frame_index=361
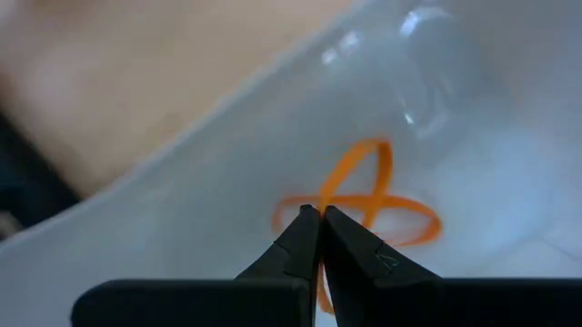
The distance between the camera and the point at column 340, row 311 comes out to 8.0 centimeters.
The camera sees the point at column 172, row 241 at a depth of 15.8 centimeters.
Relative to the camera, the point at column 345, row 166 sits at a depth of 14.2 centimeters.
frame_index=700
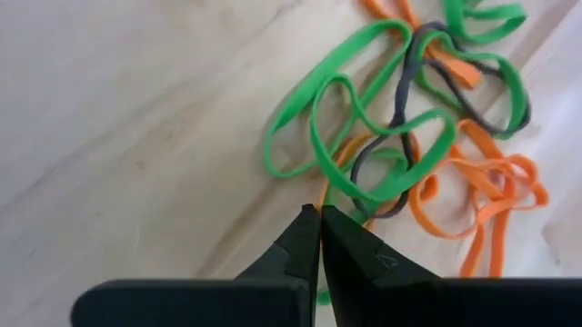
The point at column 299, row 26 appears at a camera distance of 10.6 centimeters.
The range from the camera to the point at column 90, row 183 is 9.2 centimeters.
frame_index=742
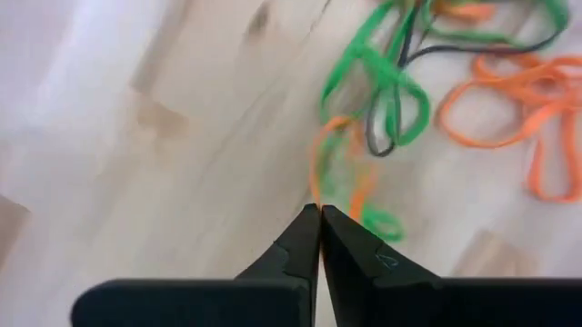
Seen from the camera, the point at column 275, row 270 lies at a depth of 6.1 centimeters.
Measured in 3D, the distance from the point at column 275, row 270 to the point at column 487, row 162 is 16.0 centimeters.
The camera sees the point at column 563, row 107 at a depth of 16.4 centimeters.
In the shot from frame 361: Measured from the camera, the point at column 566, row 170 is 13.5 centimeters away.
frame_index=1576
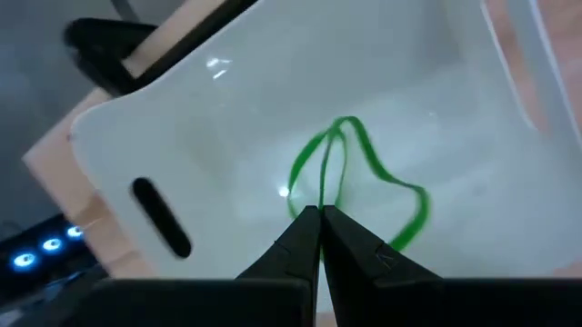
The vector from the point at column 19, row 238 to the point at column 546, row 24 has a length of 228.0 centimeters.
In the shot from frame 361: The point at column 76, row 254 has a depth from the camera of 16.4 centimeters.
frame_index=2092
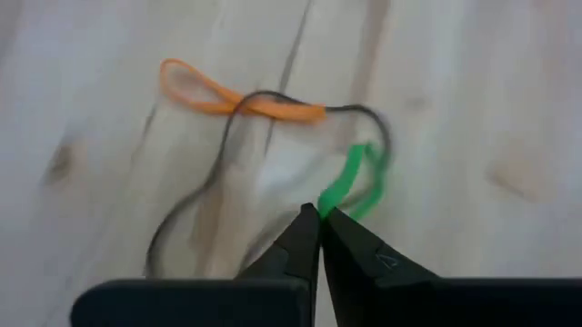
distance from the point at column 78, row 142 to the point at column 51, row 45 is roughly 4.5 centimeters
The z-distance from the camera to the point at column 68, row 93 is 13.1 centimeters.
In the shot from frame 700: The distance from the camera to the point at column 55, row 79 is 8.5 centimeters.
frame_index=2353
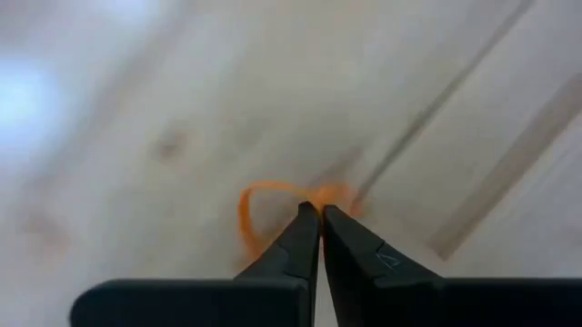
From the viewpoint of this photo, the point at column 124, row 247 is 14.5 centimeters away.
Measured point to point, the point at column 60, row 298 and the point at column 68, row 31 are 14.1 centimeters apart.
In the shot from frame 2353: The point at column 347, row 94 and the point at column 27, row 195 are 17.4 centimeters apart.
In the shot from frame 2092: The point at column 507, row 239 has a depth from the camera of 18.1 centimeters.
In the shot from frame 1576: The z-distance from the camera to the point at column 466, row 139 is 16.7 centimeters.
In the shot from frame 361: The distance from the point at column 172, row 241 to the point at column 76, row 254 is 5.8 centimeters.
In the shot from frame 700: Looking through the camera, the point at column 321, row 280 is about 11.9 centimeters away.
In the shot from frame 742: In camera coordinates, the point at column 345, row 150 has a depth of 16.9 centimeters.
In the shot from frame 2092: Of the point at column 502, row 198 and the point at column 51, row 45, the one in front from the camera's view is the point at column 51, row 45.
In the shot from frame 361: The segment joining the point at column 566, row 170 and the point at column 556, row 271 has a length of 5.3 centimeters.
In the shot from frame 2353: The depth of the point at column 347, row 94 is 13.6 centimeters.
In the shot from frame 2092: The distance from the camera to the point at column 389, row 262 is 6.5 centimeters.
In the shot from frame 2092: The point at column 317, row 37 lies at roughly 16.2 centimeters from the camera.
